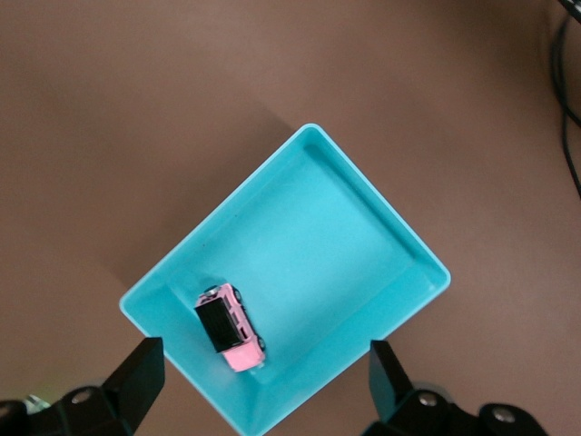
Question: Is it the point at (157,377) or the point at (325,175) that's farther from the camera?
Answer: The point at (325,175).

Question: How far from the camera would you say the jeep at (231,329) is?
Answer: 446 mm.

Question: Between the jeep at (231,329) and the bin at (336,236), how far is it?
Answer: 181 mm.

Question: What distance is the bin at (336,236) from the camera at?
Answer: 475 mm.

